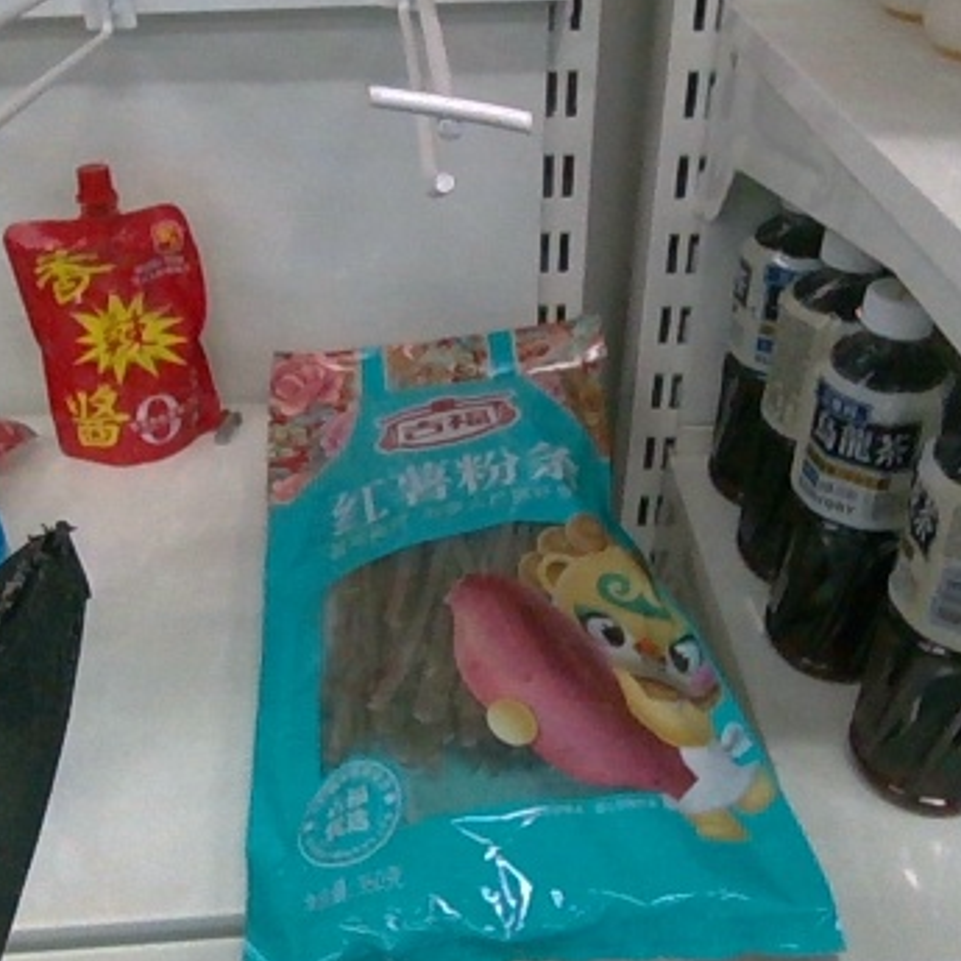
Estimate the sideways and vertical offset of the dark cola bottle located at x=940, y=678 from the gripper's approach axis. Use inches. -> To line the gripper up with the dark cola bottle located at x=940, y=678 in its own frame, it should move 7.9 in to the right and 11.3 in down.
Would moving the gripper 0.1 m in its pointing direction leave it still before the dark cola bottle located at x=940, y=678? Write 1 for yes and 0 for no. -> 1
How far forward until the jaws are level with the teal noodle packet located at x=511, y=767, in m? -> The approach depth from the fingertips to the teal noodle packet located at x=511, y=767 is about 0.194 m.
